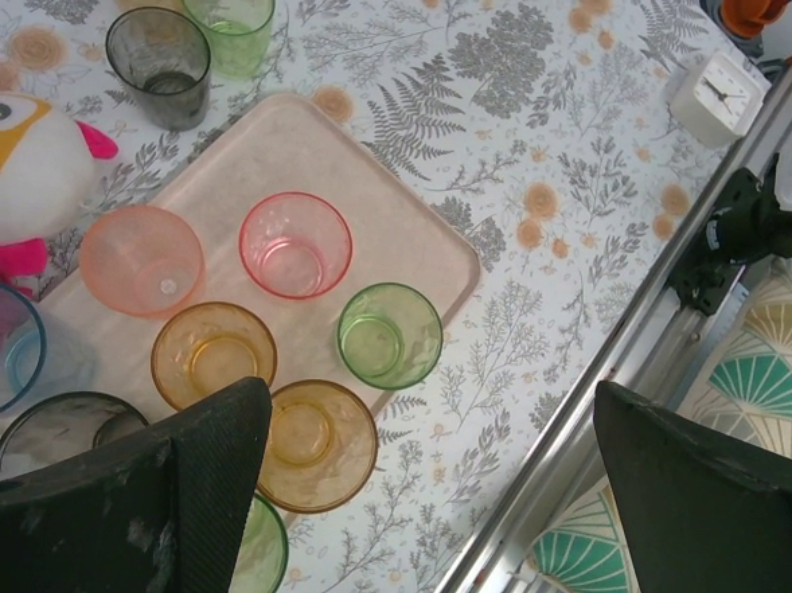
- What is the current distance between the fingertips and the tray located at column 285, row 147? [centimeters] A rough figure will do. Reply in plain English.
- roughly 41 cm
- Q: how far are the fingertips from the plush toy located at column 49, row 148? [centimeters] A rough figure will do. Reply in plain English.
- 38 cm, roughly.
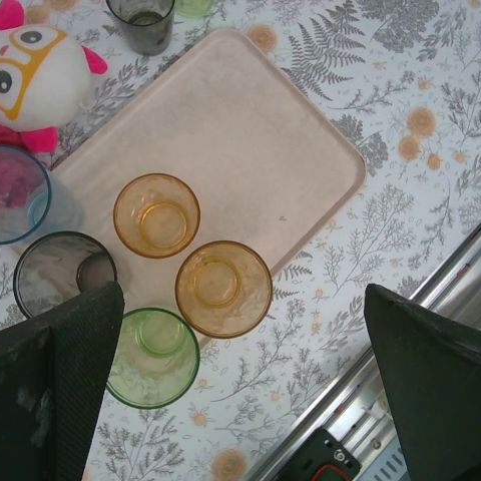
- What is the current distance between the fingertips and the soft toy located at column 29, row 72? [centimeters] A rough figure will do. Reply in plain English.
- roughly 37 cm
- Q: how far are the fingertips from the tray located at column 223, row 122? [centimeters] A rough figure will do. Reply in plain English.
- 38 cm, roughly.
